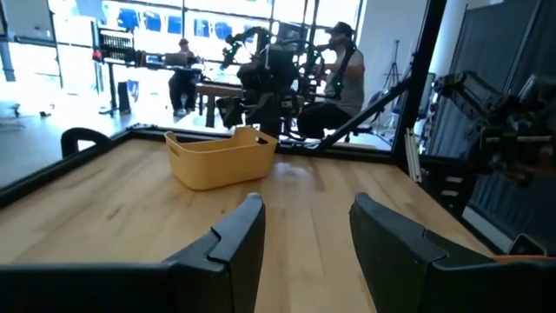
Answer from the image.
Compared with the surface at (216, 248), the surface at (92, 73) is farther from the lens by 3.27m.
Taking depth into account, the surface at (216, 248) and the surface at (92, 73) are 4.10m apart.
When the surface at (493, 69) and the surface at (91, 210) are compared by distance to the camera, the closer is the surface at (91, 210).
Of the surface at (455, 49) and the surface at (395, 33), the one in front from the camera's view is the surface at (455, 49).
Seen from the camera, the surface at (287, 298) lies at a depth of 0.27m.
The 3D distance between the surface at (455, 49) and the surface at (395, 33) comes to 0.79m.
